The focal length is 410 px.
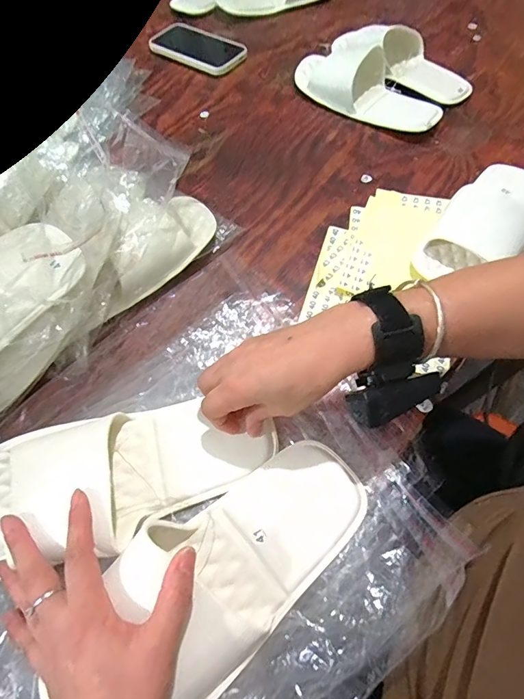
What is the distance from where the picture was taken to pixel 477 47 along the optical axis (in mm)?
702

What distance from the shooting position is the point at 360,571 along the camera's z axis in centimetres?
31.6

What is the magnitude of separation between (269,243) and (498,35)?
0.610 m

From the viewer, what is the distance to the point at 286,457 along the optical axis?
356 mm

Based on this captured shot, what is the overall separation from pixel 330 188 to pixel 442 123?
0.703 ft

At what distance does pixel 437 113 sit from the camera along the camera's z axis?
0.578 meters

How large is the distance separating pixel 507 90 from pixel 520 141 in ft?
0.374

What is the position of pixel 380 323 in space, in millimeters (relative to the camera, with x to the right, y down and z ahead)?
(82, -18, 283)

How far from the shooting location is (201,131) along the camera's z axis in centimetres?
60.7

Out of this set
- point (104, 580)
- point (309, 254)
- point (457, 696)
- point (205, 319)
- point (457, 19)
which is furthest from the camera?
point (457, 19)

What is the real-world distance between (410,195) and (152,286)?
1.118 feet

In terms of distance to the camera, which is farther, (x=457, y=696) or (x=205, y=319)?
(x=205, y=319)

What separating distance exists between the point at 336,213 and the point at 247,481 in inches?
13.50

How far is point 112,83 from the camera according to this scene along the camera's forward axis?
2.067 ft

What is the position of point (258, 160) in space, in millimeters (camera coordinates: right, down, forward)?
(-5, -260, 562)

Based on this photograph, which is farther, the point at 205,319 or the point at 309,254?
the point at 309,254

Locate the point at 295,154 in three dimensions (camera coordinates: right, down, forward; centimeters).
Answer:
(4.6, -27.0, 56.5)

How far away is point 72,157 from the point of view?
418mm

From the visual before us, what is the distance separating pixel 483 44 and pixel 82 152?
27.98 inches

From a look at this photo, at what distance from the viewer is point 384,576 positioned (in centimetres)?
29.4

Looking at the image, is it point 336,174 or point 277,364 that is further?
point 336,174

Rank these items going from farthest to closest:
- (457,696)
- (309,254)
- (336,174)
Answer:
(336,174) > (309,254) > (457,696)

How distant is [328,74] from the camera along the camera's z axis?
1.980 ft
